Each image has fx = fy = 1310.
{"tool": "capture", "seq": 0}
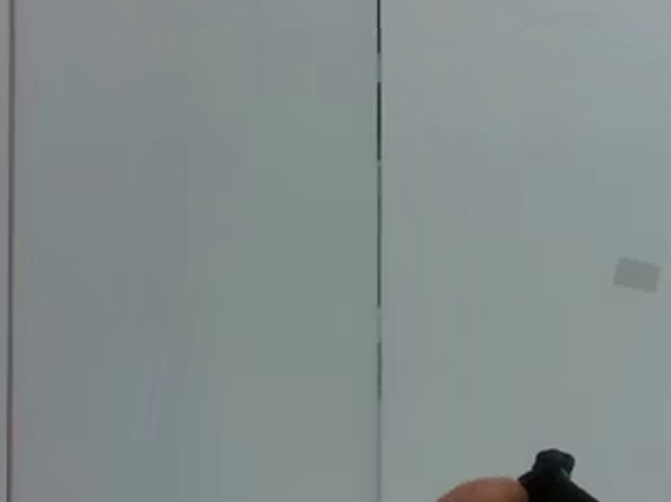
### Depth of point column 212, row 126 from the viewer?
92.5 centimetres

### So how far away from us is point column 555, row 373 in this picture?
105.7 centimetres

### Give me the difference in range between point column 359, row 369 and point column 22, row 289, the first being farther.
28.7 centimetres

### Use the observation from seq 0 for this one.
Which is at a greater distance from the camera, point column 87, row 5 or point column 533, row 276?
point column 533, row 276

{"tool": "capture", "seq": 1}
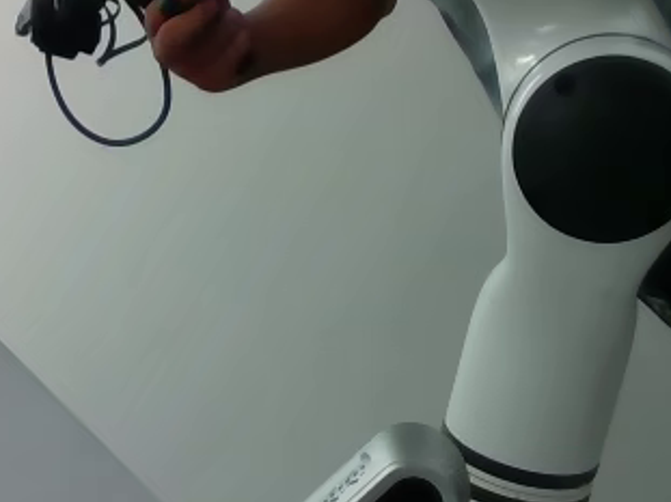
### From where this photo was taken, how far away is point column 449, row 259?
272.6 centimetres

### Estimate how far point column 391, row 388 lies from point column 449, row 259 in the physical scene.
29.2 centimetres

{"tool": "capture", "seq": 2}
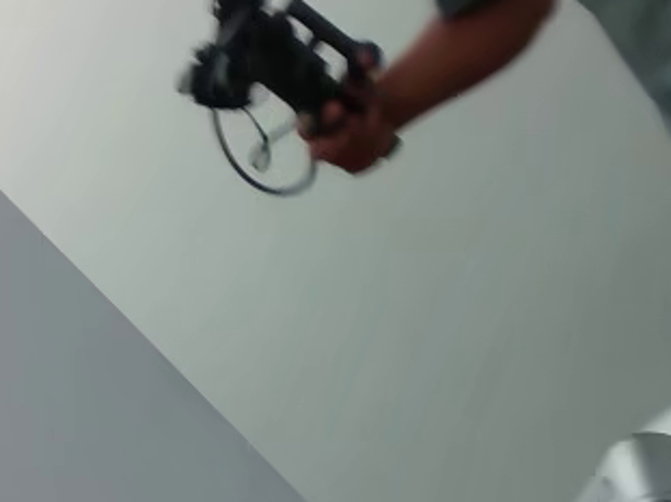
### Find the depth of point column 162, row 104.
272.4 centimetres

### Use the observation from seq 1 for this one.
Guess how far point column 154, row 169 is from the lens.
270.3 centimetres

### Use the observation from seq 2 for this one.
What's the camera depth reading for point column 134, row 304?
271.3 centimetres

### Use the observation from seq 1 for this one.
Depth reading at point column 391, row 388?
271.3 centimetres

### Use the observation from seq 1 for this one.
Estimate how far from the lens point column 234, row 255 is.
271.2 centimetres

